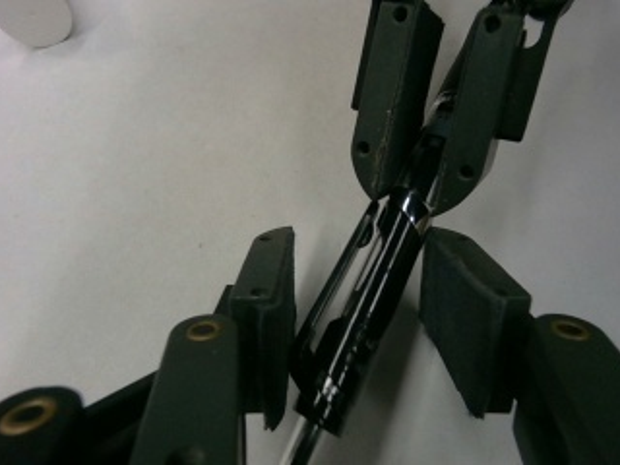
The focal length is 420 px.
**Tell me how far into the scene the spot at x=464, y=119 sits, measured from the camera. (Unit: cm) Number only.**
8.5

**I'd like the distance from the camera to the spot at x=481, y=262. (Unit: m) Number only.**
0.073

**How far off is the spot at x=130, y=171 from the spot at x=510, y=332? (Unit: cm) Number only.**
12.9

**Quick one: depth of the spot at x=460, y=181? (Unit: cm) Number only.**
8.8

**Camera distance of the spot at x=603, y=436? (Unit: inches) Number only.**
1.7

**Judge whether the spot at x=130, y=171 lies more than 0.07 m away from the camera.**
Yes.

